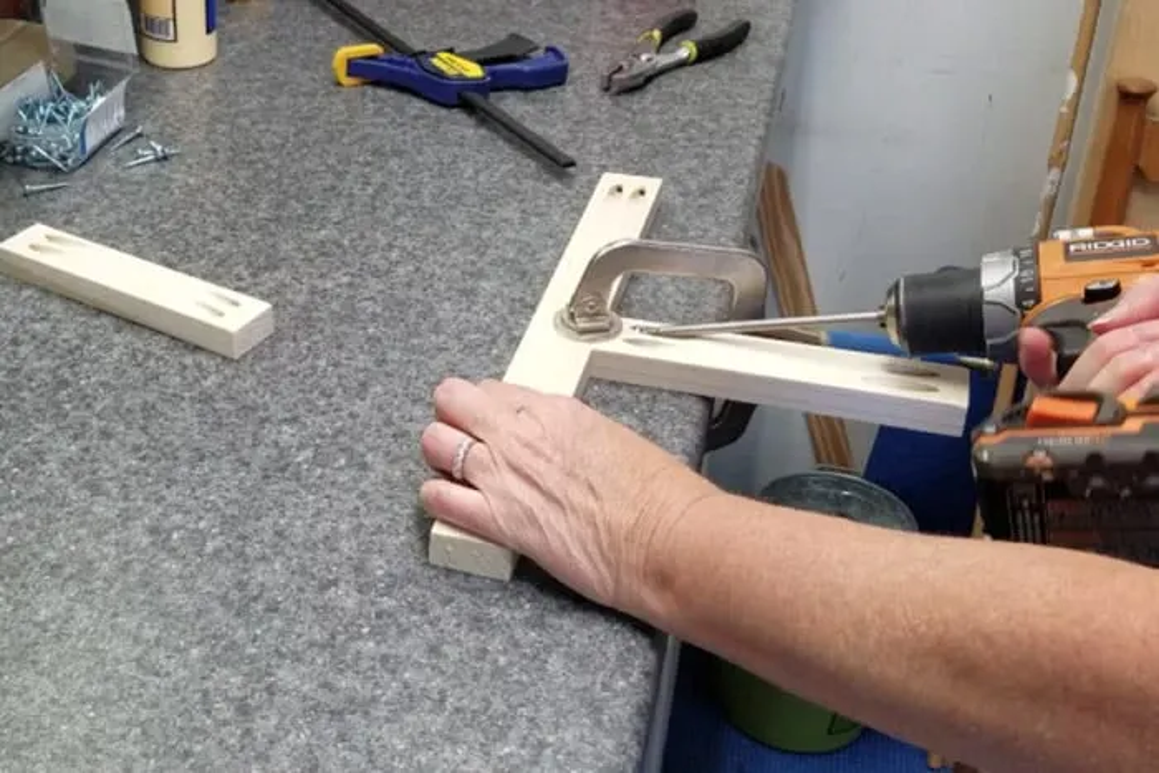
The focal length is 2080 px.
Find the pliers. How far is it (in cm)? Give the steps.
Location: (671, 60)
Endpoints: (603, 78), (747, 22)
Span in pixels = sqrt((747 - 603)**2 + (78 - 22)**2) = 155 px
Real span ~ 11.5 cm
Depth = focal length * real span / span in pixels = 2080 * 11.5 / 155 = 154.3 cm
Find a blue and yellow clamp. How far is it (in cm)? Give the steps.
Location: (449, 72)
Endpoints: (333, 67), (567, 75)
Span in pixels = sqrt((567 - 333)**2 + (75 - 67)**2) = 234 px
Real span ~ 16.6 cm
Depth = focal length * real span / span in pixels = 2080 * 16.6 / 234 = 147.6 cm
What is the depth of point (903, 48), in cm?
189.6
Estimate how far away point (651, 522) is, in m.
1.08
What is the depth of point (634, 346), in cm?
121.2
